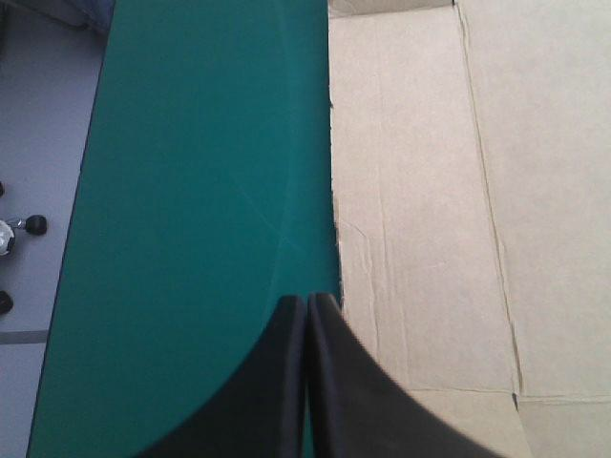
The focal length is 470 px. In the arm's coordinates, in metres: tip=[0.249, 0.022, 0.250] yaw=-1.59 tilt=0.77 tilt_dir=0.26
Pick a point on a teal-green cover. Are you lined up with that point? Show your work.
Teal-green cover: at (211, 191)
Where the gripper would land, going straight down: (385, 361)
Gap right in the picture ≈ -0.118 m
Gap up in the picture ≈ 0.126 m
Picture right, in the arm's axes = (cos(yaw), sin(yaw)) = (cos(-1.59), sin(-1.59)) = (-0.019, -1.000)
Picture up, in the arm's axes = (-sin(yaw), cos(yaw)) = (1.000, -0.019)
Move = gap right × picture right + gap up × picture up = -0.118 × (-0.019, -1.000) + 0.126 × (1.000, -0.019) = (0.128, 0.116) m
Target = tip + move = (0.249, 0.022) + (0.128, 0.116) = (0.377, 0.138) m
Length of the move = √(0.128² + 0.116²) = 0.173 m
Lined up (within 0.02 m)? 0.173 ≥ 0.02, so no
